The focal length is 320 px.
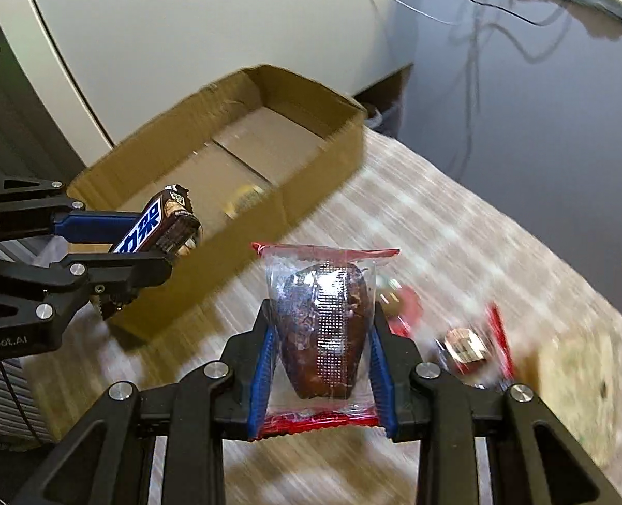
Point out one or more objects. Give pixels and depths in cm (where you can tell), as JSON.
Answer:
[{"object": "checked tablecloth", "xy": [496, 254], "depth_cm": 23.0}, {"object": "bread pack", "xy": [584, 369]}, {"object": "box", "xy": [263, 150], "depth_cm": 31.0}, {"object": "dark brown cake", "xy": [321, 332], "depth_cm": 9.4}]

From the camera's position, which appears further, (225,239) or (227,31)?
(227,31)

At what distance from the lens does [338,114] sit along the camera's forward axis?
0.269m

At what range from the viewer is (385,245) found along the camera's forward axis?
0.247m

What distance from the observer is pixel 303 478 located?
0.168 metres

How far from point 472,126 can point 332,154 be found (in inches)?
21.84

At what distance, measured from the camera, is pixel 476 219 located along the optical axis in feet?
0.814

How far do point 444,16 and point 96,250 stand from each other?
694 mm

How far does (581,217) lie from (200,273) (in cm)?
72.0

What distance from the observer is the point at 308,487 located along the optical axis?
0.165 meters

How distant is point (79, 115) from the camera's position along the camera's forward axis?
0.254 meters

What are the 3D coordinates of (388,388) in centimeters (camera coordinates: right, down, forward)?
(2.0, 3.6, 7.7)

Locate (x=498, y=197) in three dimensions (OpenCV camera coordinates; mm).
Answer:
(460, -129, 679)

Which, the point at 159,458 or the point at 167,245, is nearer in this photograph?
the point at 167,245

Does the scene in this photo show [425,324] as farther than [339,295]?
Yes

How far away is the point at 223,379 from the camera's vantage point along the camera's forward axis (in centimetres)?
7.7

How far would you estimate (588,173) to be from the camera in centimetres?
43.1

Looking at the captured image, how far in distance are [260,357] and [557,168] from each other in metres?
0.684
